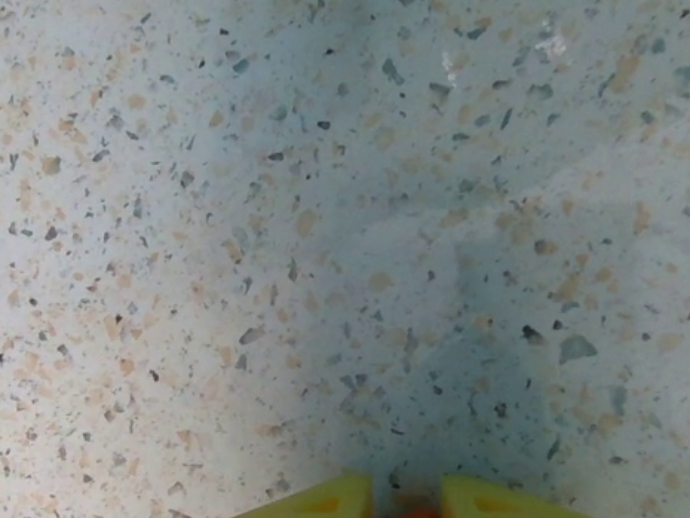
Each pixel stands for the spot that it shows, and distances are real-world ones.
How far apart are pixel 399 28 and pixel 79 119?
2.49 inches

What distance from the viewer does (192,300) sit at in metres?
0.11

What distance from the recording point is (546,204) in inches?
3.48

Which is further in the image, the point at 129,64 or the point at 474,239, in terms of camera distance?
the point at 129,64

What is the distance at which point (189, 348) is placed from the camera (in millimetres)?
107

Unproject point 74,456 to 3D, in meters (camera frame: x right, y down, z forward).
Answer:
(-0.052, 0.038, 0.114)

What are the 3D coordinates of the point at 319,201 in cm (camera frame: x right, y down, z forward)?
(-0.4, -1.0, 10.0)

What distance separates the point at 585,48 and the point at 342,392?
6.7 centimetres

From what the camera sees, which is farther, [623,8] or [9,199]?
[9,199]

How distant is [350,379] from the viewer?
0.10 meters

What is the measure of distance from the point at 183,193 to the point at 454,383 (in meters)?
0.06

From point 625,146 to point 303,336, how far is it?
6.0 centimetres

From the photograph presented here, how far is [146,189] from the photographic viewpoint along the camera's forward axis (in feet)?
0.36

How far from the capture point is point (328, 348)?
0.10 metres

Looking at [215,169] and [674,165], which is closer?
[674,165]

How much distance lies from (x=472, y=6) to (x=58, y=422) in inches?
4.21

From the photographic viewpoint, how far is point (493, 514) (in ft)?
0.24

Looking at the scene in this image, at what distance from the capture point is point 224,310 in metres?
0.10

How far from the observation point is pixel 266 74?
0.10 m

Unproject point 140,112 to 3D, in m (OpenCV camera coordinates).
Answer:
(-0.037, -0.027, 0.111)

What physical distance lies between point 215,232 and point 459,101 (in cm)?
4.8
